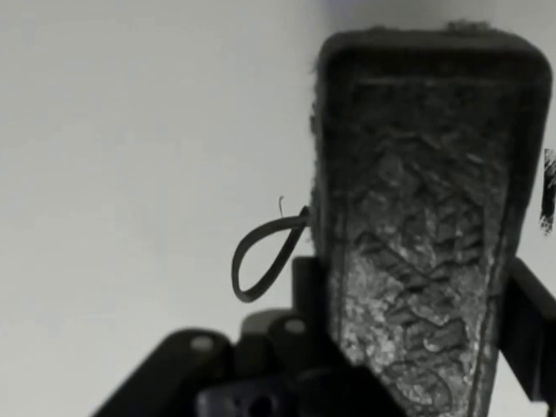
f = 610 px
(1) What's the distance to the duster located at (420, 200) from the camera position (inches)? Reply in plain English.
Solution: The duster located at (420, 200) sits about 5.4 inches away.
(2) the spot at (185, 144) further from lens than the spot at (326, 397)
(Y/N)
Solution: Y
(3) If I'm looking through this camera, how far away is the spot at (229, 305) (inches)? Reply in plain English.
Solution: Its depth is about 10.6 inches.
